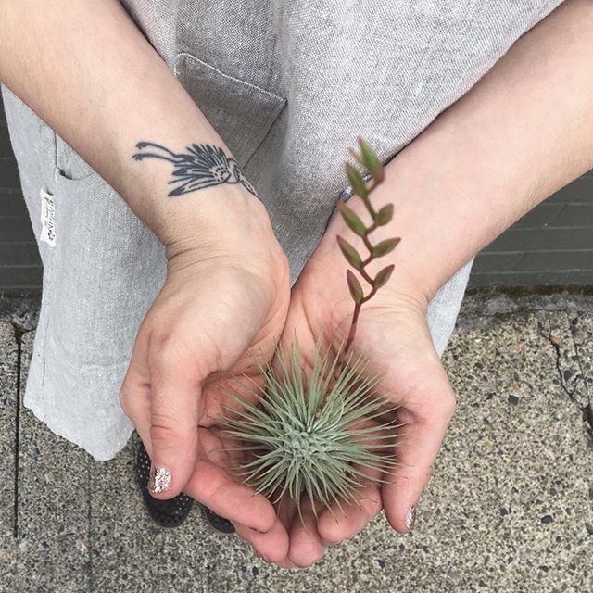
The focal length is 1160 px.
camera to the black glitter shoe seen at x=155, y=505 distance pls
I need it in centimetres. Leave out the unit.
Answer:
153
